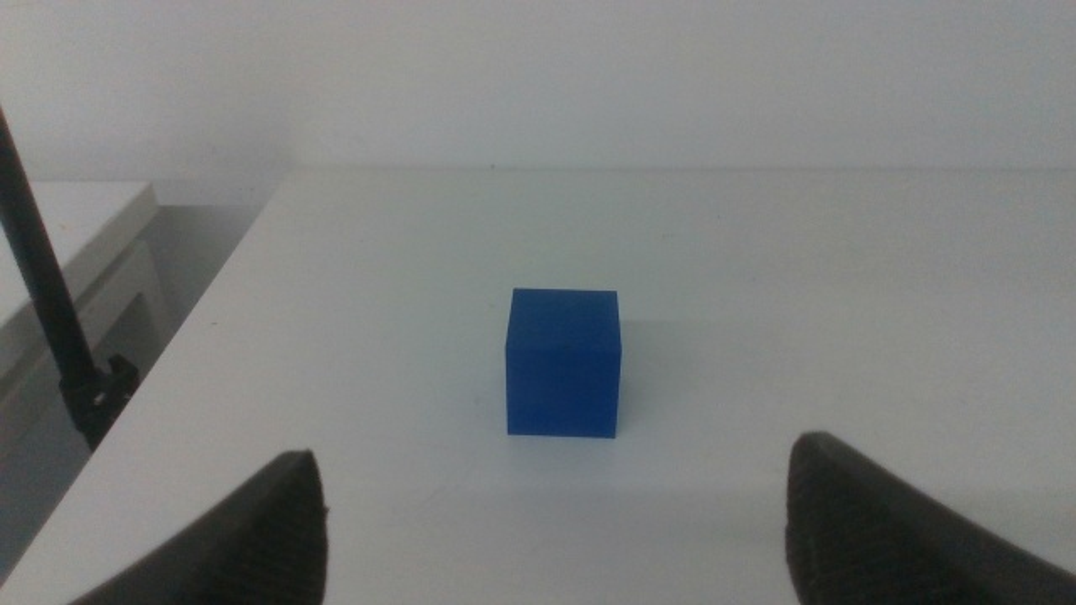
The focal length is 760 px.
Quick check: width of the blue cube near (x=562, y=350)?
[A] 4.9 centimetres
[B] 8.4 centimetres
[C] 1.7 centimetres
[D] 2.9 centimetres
[A] 4.9 centimetres
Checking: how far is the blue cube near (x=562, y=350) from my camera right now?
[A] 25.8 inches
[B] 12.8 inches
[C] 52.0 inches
[B] 12.8 inches
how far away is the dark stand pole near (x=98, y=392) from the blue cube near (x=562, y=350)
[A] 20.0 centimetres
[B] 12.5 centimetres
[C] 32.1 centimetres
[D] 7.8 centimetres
[C] 32.1 centimetres
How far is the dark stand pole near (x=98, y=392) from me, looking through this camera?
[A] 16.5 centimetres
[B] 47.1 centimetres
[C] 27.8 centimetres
[B] 47.1 centimetres
